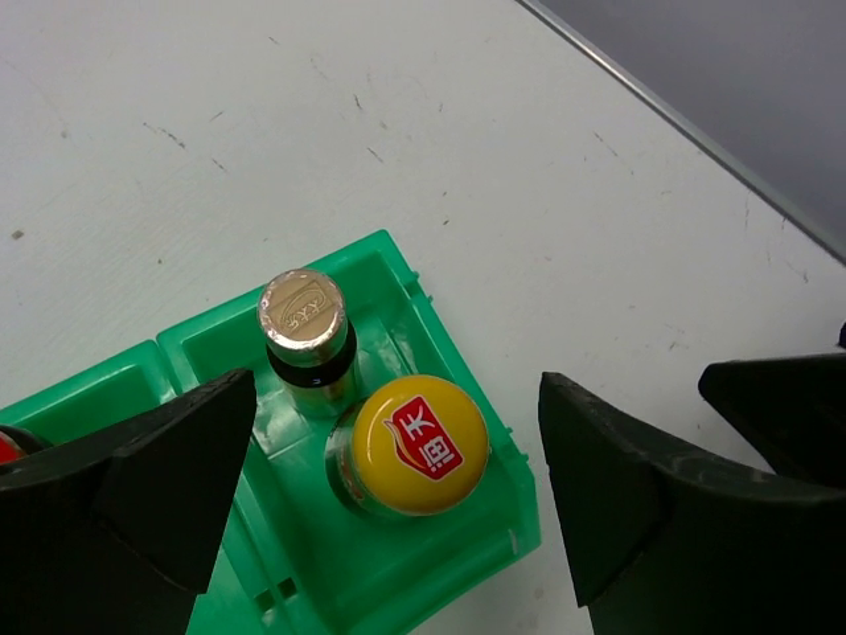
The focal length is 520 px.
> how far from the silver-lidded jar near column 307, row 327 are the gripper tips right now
0.035 meters.
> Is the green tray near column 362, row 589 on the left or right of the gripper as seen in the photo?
Left.
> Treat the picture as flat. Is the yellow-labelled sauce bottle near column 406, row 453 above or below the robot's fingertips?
Below.
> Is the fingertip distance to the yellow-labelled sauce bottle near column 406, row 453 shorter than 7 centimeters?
Yep.
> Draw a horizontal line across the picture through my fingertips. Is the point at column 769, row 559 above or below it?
Below.
